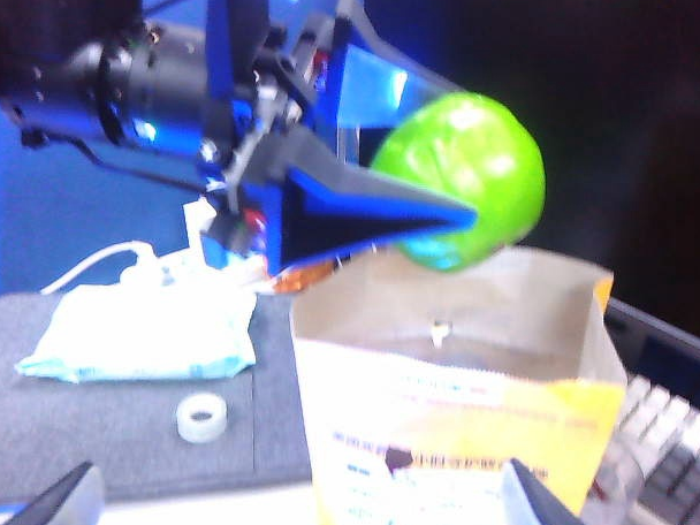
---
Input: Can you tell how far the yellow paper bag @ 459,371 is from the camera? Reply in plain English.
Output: From the look of it, the yellow paper bag @ 459,371 is 236mm from the camera.
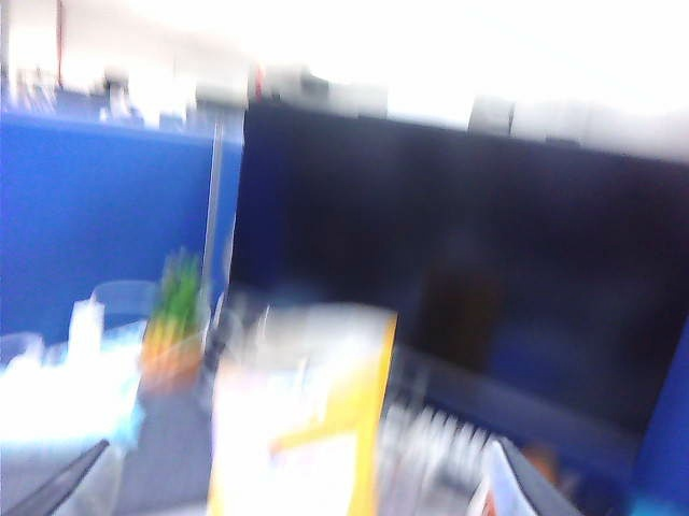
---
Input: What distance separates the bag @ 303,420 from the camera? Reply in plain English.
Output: The bag @ 303,420 has a depth from the camera of 433mm.
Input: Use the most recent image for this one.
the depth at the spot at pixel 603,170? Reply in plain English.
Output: The camera sees the spot at pixel 603,170 at a depth of 510mm.
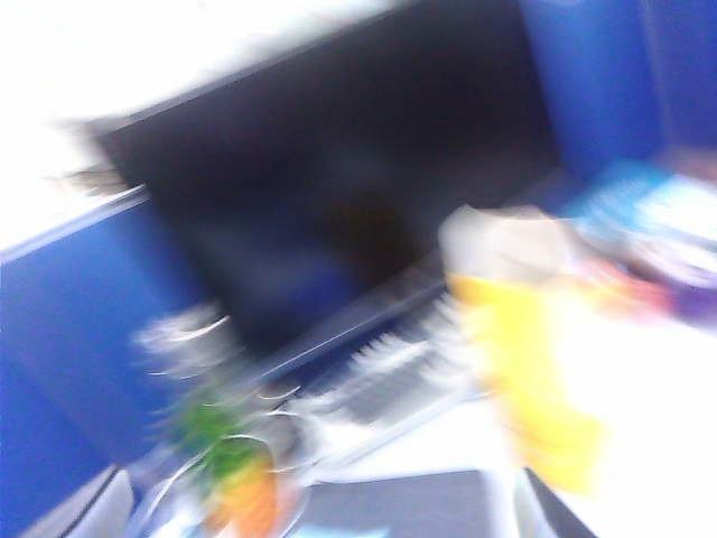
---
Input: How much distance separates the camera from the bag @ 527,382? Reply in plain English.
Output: The camera is separated from the bag @ 527,382 by 493mm.
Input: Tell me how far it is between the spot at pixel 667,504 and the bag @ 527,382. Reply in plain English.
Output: Going straight from the spot at pixel 667,504 to the bag @ 527,382 covers 194mm.
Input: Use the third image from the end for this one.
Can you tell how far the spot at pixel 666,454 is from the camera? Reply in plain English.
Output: In camera coordinates, the spot at pixel 666,454 has a depth of 479mm.
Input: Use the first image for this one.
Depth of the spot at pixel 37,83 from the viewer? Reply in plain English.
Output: The distance from the camera to the spot at pixel 37,83 comes out to 209mm.
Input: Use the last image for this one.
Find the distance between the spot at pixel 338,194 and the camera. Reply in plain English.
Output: The spot at pixel 338,194 appears at a camera distance of 656mm.
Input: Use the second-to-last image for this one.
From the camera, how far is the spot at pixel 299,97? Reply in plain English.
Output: The range from the camera to the spot at pixel 299,97 is 681mm.
